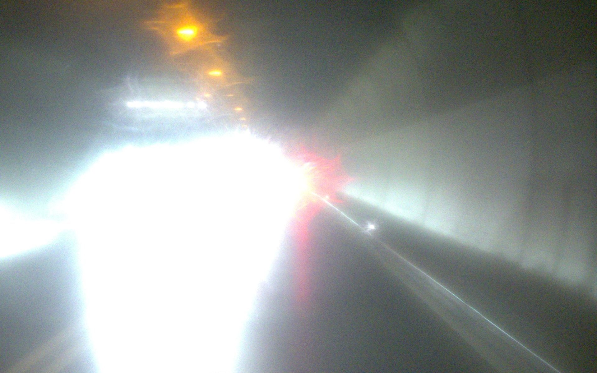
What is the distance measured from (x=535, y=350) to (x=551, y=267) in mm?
5072

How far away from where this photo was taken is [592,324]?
9.19 metres

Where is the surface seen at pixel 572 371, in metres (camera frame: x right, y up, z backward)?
(1.89, -1.28, -7.27)

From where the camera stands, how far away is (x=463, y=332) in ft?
31.8

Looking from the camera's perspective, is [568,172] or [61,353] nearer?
[61,353]

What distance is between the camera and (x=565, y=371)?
7333mm

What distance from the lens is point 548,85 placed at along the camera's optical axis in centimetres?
1364

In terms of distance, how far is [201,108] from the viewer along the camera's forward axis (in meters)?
34.5

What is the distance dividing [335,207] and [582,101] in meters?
18.9

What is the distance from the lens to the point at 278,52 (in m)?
33.8

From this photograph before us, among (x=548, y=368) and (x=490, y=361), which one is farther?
(x=490, y=361)

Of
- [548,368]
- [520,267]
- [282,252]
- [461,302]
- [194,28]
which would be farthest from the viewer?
[282,252]

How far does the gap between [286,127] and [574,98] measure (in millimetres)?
18530

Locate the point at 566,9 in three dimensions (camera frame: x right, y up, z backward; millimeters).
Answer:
(3213, 2048, -12694)

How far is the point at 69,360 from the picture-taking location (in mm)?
8501

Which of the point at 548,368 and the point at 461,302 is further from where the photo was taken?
the point at 461,302

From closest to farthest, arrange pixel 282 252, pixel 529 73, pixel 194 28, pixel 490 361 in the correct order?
1. pixel 490 361
2. pixel 529 73
3. pixel 194 28
4. pixel 282 252

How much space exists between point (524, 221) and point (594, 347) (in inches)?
290

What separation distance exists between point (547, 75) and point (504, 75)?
2.32 meters

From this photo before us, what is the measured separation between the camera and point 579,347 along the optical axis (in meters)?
7.88

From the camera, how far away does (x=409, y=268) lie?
15.4 m

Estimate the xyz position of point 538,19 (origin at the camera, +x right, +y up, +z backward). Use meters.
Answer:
(3.04, 2.04, -13.42)

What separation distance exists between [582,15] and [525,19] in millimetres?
3253
